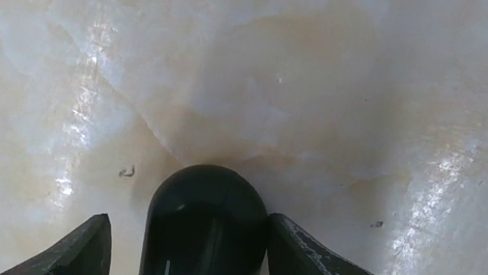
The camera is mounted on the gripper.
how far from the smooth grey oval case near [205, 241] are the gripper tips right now about 0.7 in
